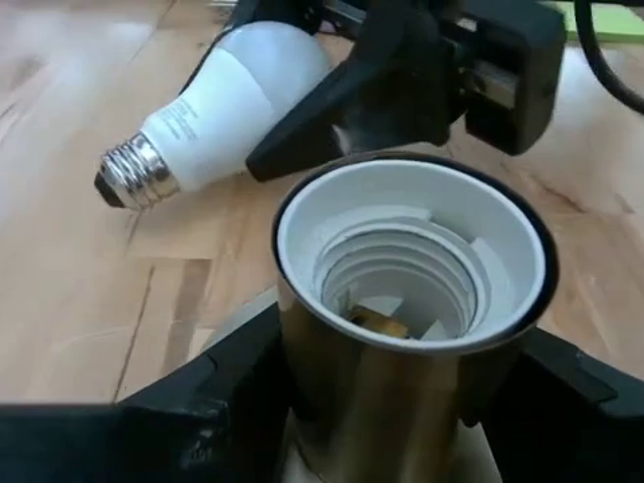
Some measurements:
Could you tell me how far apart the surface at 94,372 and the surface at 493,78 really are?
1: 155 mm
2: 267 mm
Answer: 1
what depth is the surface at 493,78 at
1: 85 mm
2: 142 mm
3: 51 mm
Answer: 2
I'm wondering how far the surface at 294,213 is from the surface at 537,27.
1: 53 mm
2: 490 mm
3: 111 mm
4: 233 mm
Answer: 3
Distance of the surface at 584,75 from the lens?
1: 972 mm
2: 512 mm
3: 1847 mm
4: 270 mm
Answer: 4
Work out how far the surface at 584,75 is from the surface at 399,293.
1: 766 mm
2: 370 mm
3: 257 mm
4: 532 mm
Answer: 3
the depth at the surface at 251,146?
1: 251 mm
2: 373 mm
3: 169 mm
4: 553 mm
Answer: 3
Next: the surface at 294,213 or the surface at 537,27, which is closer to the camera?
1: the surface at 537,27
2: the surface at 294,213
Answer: 2
